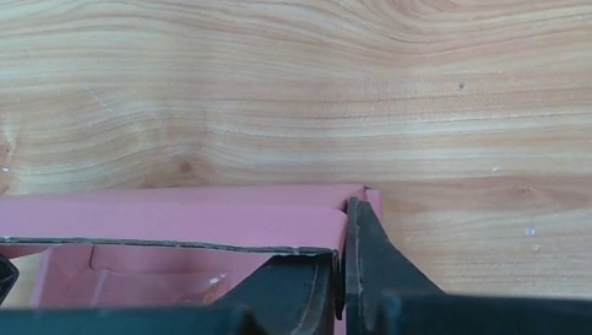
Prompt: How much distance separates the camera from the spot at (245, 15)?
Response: ~24.0cm

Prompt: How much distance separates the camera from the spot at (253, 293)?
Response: ~8.6cm

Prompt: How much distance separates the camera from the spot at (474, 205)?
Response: ~20.5cm

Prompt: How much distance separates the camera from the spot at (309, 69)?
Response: ~22.9cm

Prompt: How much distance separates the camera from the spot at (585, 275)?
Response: ~19.2cm

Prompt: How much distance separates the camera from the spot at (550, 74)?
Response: ~20.7cm

